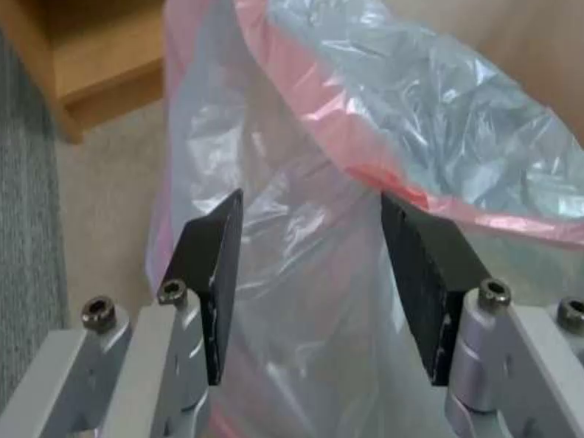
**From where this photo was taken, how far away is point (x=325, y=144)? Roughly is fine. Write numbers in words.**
Six inches.

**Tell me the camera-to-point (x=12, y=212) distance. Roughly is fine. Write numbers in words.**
Nineteen inches.

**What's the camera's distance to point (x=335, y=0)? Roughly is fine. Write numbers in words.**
Eight inches.

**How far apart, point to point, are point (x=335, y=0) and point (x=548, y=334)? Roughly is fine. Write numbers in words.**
Seven inches.

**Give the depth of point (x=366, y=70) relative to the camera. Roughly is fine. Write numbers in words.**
Seven inches.

